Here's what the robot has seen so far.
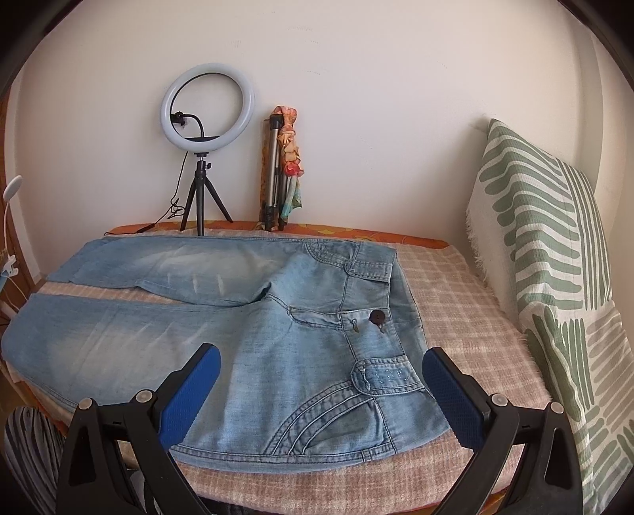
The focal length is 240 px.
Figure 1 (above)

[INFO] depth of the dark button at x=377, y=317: 35 centimetres
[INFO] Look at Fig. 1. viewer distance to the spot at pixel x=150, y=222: 69 centimetres
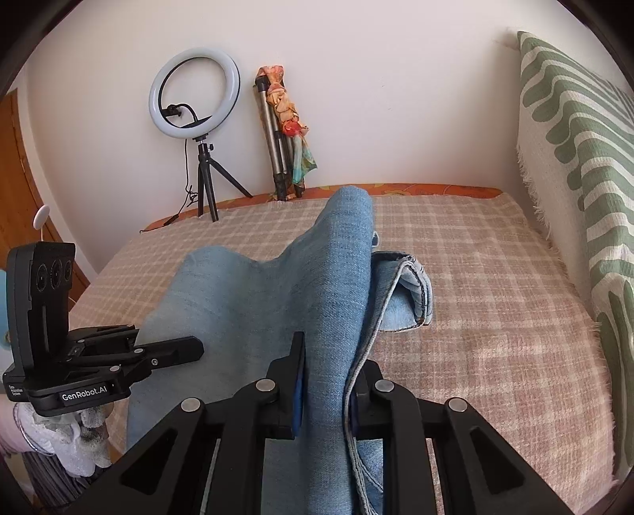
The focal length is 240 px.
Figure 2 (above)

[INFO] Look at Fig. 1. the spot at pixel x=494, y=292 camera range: 46 centimetres
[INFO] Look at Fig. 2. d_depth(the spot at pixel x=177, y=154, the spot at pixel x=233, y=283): 38 centimetres
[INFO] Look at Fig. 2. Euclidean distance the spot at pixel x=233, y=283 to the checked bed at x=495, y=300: 29 centimetres
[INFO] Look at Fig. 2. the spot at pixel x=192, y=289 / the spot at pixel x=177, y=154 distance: 63 centimetres
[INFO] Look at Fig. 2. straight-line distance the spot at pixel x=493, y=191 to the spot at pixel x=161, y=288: 75 centimetres
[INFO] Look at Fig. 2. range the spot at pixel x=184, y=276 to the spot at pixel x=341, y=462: 21 centimetres
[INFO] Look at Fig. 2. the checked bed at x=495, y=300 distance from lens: 24 centimetres
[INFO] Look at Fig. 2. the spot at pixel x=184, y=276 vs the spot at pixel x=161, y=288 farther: The spot at pixel x=161, y=288
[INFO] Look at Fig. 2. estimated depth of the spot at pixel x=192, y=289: 20 centimetres
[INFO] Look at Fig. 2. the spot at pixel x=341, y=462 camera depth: 7 centimetres
